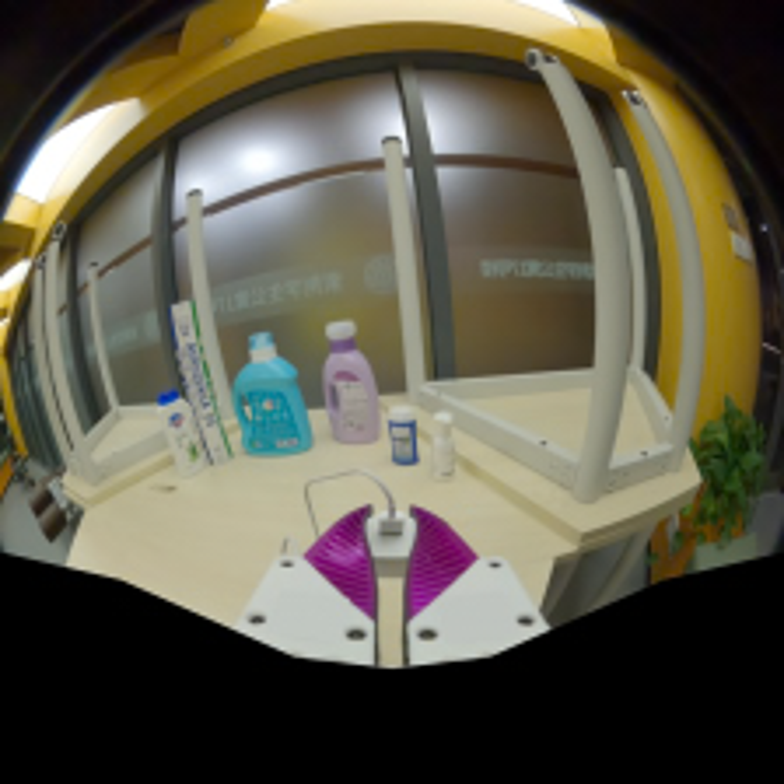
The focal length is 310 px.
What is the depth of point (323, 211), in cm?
82.9
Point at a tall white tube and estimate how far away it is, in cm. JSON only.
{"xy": [194, 365], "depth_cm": 56.7}
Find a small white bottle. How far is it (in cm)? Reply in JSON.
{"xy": [442, 456], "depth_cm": 51.4}
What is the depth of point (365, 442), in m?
0.69
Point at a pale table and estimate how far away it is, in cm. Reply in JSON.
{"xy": [526, 484], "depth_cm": 44.8}
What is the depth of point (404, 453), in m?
0.59
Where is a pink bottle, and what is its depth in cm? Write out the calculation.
Location: (351, 383)
Edge pixels: (343, 322), (355, 444)
Size in pixels = √((355 - 343)² + (444 - 322)²) = 123 px
True size ≈ 27.3 cm
Distance from the camera = focal length · true size / size in pixels = 310 · 27.3 / 123 = 68.8 cm
